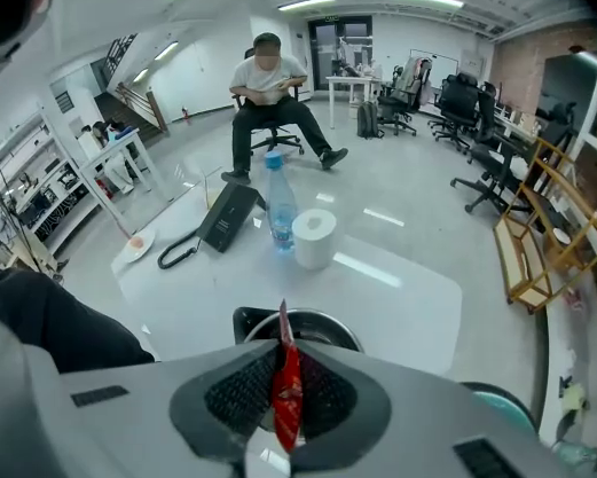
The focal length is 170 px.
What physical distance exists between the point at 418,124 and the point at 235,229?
14.106ft

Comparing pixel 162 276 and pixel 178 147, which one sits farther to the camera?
pixel 178 147

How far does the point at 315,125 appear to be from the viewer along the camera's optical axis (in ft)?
4.37

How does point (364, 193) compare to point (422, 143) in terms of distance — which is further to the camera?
point (422, 143)

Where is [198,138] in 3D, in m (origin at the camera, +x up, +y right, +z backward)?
(2.240, -2.115, -3.170)

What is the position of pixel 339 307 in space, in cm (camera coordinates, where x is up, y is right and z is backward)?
(-13.2, 8.1, -31.4)

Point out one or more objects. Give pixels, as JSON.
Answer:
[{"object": "round steel kettle", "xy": [324, 319]}, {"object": "flat red tea bag packet", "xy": [285, 396]}]

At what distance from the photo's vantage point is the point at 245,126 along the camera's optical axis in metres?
1.19

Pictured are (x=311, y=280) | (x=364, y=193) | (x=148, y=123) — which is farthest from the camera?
(x=148, y=123)

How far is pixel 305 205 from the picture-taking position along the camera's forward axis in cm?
126.3

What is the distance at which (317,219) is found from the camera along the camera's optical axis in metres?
0.35

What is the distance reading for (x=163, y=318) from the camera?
31.2 centimetres

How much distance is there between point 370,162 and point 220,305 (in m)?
1.88

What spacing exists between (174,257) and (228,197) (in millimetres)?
236

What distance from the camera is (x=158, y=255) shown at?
44.5 cm

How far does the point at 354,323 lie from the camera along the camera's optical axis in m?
0.29

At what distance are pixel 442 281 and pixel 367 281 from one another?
19.2 cm

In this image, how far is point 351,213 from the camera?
3.871ft
